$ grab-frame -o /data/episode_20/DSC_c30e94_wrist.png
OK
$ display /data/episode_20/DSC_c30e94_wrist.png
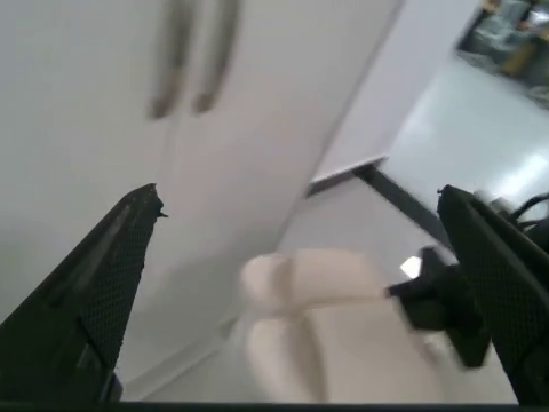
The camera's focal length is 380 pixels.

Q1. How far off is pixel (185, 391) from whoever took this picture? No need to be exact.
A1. roughly 25 inches

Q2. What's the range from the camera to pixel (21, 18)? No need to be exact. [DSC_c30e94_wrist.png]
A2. roughly 8 inches

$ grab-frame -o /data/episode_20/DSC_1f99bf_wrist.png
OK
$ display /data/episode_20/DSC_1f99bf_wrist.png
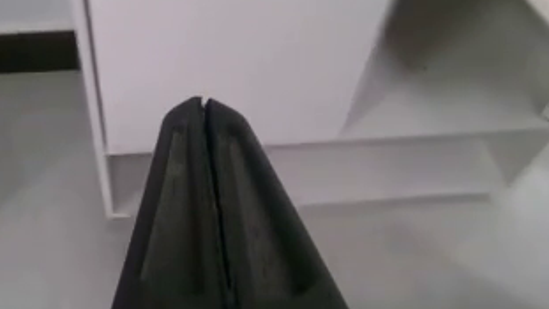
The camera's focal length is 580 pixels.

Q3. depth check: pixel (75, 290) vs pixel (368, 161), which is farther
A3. pixel (368, 161)

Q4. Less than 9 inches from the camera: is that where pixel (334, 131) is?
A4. no

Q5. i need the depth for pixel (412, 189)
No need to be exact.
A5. roughly 27 inches

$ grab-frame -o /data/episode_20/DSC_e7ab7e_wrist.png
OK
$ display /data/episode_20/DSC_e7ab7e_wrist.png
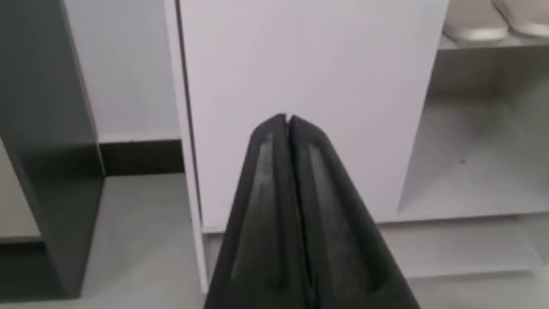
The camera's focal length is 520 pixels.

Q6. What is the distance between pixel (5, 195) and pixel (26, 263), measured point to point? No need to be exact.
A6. roughly 8 inches

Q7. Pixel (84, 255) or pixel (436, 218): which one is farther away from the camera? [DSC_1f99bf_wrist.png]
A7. pixel (436, 218)

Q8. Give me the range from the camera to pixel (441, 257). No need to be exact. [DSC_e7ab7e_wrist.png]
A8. roughly 28 inches

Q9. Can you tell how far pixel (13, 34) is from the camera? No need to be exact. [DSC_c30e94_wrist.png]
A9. roughly 9 inches

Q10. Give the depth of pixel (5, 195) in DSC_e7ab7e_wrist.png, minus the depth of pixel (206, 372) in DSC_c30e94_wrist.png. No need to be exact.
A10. -5 inches

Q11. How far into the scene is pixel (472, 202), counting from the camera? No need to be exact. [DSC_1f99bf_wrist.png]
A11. roughly 29 inches

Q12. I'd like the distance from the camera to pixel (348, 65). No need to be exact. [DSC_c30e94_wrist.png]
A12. roughly 17 inches

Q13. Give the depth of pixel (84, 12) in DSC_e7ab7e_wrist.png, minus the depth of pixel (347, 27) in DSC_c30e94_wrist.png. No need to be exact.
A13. 11 inches

